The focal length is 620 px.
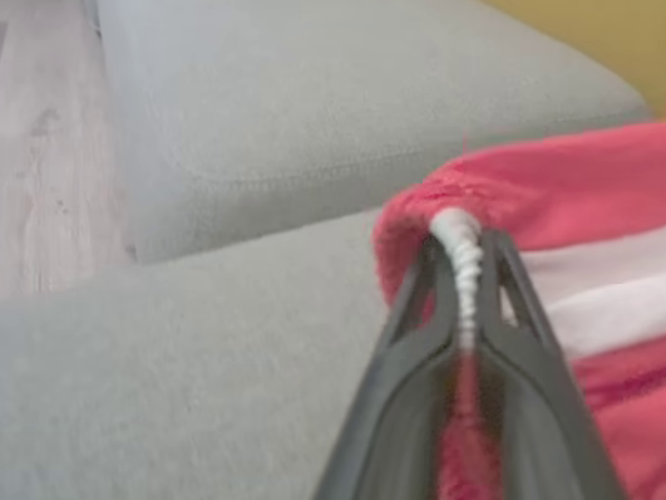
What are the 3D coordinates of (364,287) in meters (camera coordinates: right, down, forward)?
(0.017, 0.020, 0.333)

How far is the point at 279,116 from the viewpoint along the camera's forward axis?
0.58m

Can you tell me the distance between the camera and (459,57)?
0.68 metres

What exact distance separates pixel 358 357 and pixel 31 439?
13.1cm

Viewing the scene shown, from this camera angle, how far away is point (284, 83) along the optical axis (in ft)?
2.05

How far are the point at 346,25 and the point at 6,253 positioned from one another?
64.2cm

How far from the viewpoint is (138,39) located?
818 millimetres

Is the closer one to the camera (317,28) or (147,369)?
(147,369)

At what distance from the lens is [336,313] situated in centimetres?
31.5

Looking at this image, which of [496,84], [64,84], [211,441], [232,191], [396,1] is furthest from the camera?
[64,84]

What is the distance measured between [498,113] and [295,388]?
1.367 ft

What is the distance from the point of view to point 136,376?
0.30m

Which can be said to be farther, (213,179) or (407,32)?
(407,32)

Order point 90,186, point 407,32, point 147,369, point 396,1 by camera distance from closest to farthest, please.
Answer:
point 147,369, point 407,32, point 396,1, point 90,186

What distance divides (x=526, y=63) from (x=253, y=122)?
0.32m

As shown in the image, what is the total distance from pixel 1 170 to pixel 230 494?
1.19 m

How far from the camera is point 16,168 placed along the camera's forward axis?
1.25m

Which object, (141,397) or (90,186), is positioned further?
(90,186)

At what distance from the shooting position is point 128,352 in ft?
1.02

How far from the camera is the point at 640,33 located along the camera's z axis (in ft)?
2.29

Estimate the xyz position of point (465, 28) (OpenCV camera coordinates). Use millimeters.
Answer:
(171, -290, 768)

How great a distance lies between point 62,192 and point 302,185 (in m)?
0.78

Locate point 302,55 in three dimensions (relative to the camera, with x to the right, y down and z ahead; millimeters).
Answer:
(-32, -211, 672)
